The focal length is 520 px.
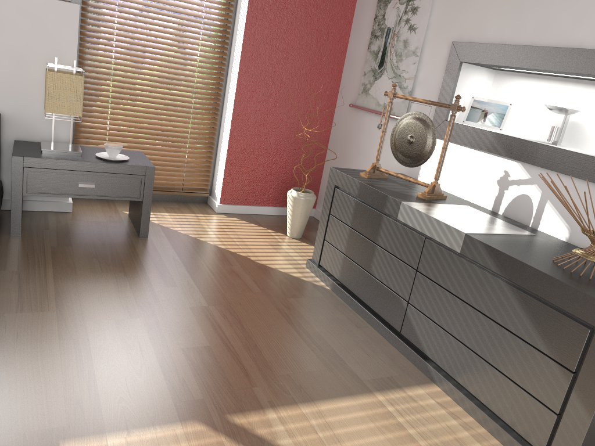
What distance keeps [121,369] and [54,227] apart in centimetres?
143

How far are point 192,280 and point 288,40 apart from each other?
188cm

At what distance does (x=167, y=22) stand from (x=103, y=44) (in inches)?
16.7

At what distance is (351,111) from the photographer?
367 centimetres

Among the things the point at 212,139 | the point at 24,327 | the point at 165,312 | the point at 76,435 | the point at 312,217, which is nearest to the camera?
the point at 76,435

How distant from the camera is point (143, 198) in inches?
114

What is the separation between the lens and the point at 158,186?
12.0 ft

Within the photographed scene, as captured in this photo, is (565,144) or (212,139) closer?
(565,144)

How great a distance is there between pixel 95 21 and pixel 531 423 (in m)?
3.16

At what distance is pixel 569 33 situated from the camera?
7.22 ft

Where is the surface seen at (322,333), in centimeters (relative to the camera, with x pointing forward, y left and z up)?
(227, -11, -49)

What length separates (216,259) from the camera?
287cm

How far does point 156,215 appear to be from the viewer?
3.40 metres

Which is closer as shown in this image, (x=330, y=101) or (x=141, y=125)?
(x=141, y=125)

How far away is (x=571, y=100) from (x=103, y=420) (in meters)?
2.40

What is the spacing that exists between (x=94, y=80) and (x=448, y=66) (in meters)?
2.16

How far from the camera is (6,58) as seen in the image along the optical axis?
9.11 ft

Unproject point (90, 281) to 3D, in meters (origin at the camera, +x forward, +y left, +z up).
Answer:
(2.34, 0.94, -0.27)

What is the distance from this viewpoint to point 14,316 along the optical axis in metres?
1.96

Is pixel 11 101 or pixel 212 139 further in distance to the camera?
pixel 212 139

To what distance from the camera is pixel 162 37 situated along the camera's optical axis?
334 cm

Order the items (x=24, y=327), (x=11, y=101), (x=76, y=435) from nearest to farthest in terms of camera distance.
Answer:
(x=76, y=435), (x=24, y=327), (x=11, y=101)

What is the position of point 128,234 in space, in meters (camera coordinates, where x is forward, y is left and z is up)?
(2.99, 0.98, -0.07)
